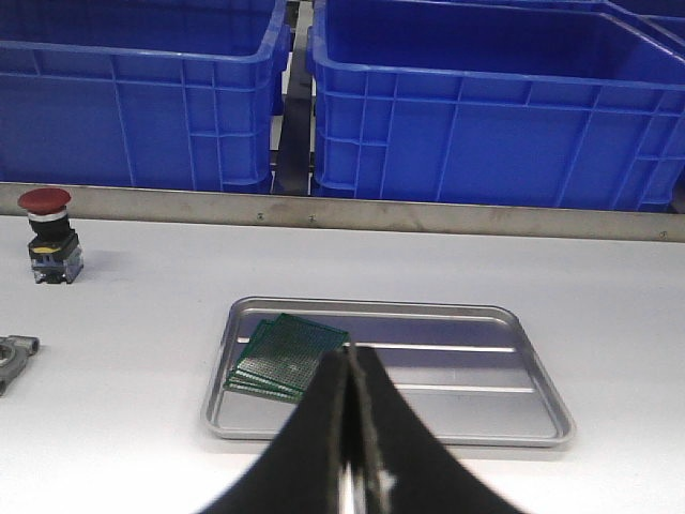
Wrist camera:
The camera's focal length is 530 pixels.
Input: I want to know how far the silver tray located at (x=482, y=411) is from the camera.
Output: Somewhere near 35.5 cm.
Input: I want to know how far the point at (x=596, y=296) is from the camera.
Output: Somewhere near 50.0 cm.
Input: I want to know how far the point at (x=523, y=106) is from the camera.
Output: Somewhere near 52.3 cm.
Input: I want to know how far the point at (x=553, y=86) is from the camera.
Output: Somewhere near 51.1 cm.
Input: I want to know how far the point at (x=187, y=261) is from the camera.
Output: Somewhere near 50.8 cm.
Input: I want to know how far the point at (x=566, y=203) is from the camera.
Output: Somewhere near 59.5 cm.
